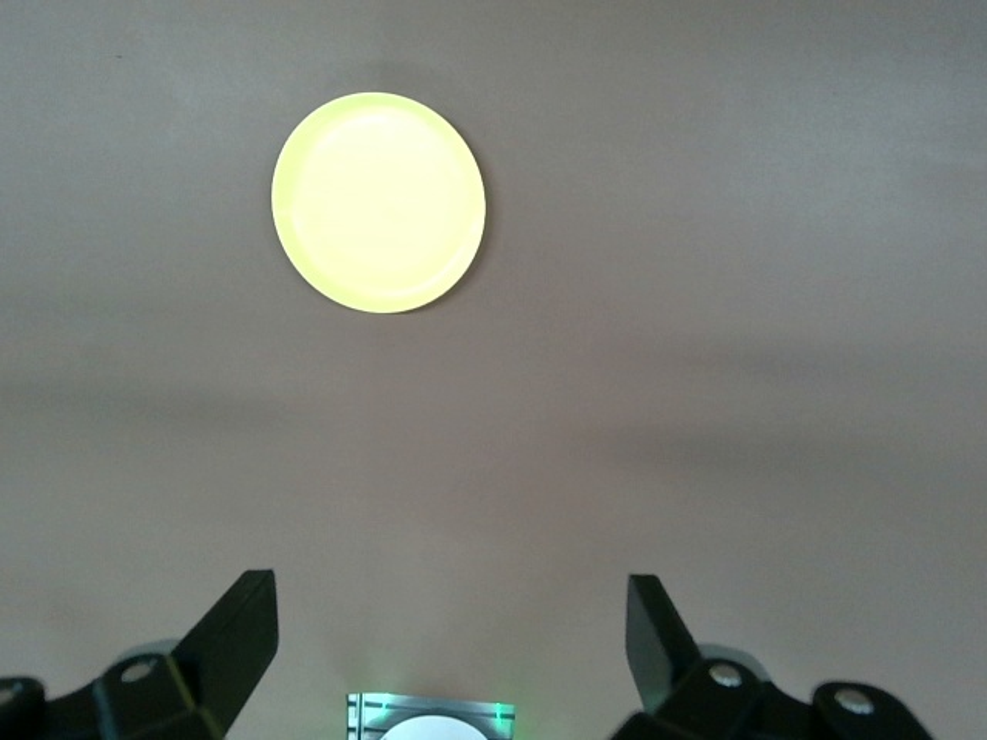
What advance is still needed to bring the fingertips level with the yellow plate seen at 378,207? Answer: Around 38.6 cm
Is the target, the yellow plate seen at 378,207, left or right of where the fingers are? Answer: Left
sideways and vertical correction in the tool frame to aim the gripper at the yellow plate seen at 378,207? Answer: 9.1 cm to the left / 16.2 cm up
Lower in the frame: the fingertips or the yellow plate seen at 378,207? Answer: The fingertips
